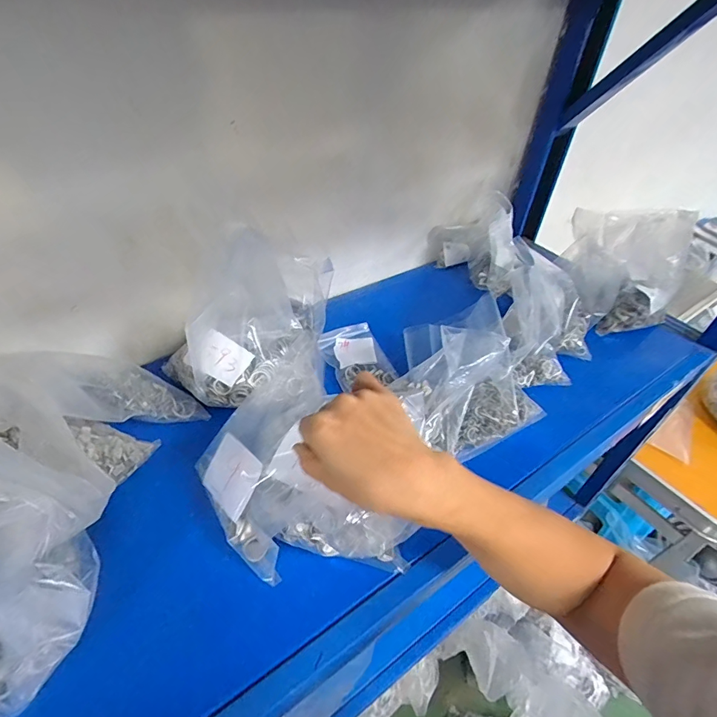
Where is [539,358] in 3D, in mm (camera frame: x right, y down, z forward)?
(236, 0, 558)

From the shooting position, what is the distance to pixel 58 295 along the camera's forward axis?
1.479 feet

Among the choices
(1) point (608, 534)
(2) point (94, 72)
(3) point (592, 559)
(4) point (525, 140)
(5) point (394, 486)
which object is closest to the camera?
(5) point (394, 486)

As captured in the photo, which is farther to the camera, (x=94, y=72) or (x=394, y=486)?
(x=94, y=72)

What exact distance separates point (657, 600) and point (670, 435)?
816mm

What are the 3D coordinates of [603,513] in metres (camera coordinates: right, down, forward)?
(0.781, 0.495, 1.362)

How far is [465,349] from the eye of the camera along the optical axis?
0.469 meters

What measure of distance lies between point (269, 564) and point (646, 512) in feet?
2.970

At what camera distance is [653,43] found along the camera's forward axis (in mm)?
459

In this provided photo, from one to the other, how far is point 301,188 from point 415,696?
1090 mm

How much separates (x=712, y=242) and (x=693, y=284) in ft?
0.949

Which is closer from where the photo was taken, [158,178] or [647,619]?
[647,619]

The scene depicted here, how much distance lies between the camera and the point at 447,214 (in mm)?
739

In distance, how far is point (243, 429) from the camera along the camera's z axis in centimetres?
41.9

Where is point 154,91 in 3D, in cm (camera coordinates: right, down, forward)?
(-19.3, -25.2, 40.3)

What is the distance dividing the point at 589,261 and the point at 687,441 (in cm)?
58.9

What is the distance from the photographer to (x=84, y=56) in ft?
1.192

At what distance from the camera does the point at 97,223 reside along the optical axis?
1.429 feet

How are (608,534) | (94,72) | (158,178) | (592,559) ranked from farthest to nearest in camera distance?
1. (608,534)
2. (158,178)
3. (94,72)
4. (592,559)

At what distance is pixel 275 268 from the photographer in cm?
54.0

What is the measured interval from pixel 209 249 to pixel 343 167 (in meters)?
0.205

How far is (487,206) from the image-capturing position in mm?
707
